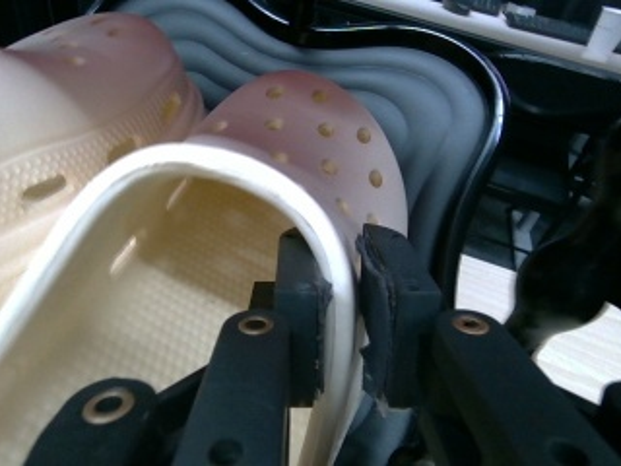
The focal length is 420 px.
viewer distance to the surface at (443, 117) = 25.7 centimetres
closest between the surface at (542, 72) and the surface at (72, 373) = the surface at (72, 373)
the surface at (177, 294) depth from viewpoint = 17.3 centimetres
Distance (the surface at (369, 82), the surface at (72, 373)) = 22.6 centimetres
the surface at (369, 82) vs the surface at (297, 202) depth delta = 17.8 centimetres
